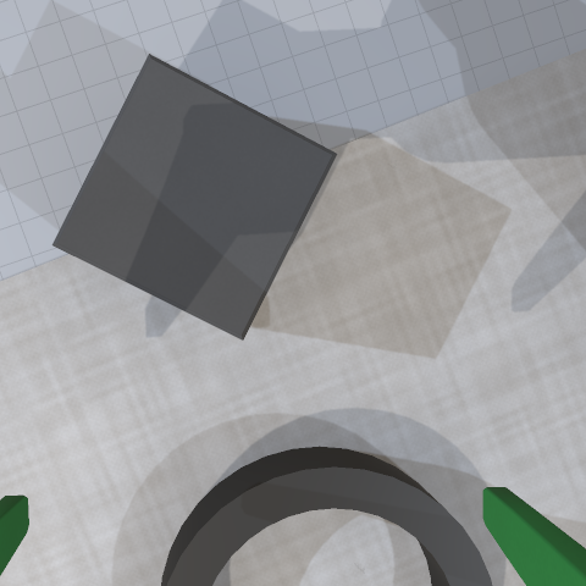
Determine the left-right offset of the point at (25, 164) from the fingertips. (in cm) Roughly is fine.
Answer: 7 cm to the left.
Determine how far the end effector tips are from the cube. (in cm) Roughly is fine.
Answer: My estimate: 7 cm.
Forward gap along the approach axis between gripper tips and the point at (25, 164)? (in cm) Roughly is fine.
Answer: Close to 7 cm.
